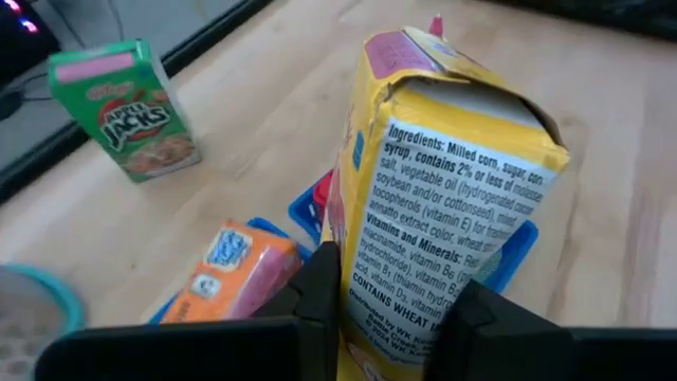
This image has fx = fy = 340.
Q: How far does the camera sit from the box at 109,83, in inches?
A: 10.5 inches
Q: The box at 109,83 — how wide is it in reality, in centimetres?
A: 7.9 centimetres
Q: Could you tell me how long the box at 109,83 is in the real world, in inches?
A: 5.0 inches
